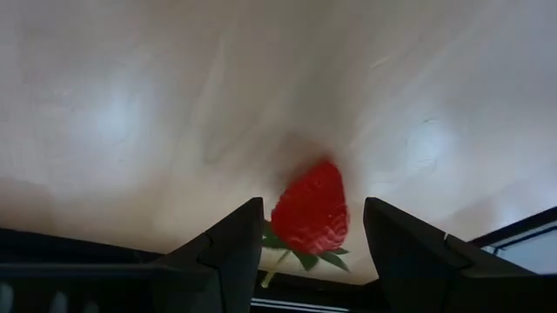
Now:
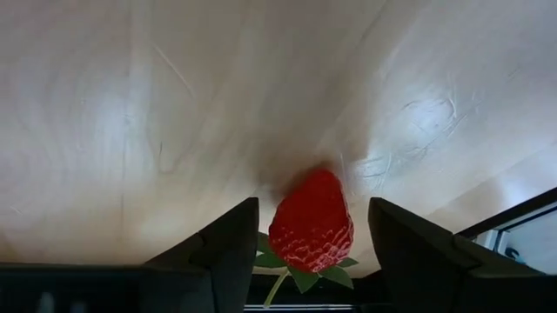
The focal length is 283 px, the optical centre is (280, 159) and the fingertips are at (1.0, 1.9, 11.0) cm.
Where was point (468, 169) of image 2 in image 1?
[464, 186]
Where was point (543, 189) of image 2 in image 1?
[533, 212]
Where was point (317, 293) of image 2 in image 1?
[313, 294]
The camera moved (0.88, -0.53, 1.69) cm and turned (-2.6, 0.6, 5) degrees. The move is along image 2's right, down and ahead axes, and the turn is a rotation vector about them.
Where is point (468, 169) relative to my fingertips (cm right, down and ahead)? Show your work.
Match in image 1: (464, 186)
Lens distortion: small
With the camera's turn undone = (464, 186) rotated by (2.6, -0.6, -5) degrees = (461, 157)
Shift in y = 157 - 169 = -12 px
Pixels from centre = 157 - 159 = -2 px
Depth = (focal length * move down - pixels from centre * move ahead) / shift = (283 * (-0.53) - (-2) * 1.69) / (-12) = (-149.99 - (-3.38)) / (-12) = -146.61 / (-12) = 12.2 cm
Right of the camera = (x - centre x) * depth / focal length = (468 - 280) * 12.2 / 283 = 8.1 cm
Down from the camera = (y - centre y) * depth / focal length = (169 - 159) * 12.2 / 283 = 0.4 cm
From the fingertips = (right, down, depth) - fingertips = (8.1, 0.4, 12.2) - (1.0, 1.9, 11.0) = (7.1, -1.5, 1.2) cm
Would the fingertips close on that exact spot? no
